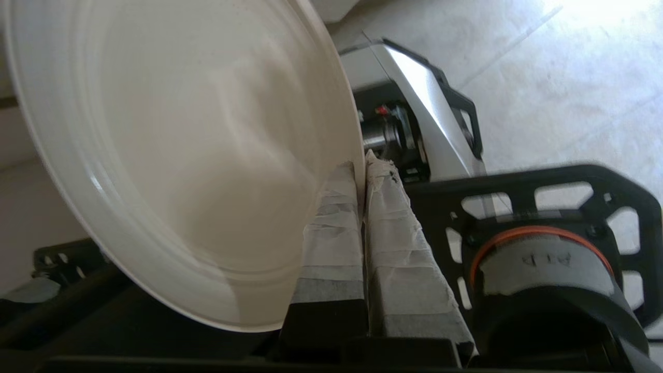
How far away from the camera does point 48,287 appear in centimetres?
49.9

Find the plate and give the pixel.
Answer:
(171, 156)
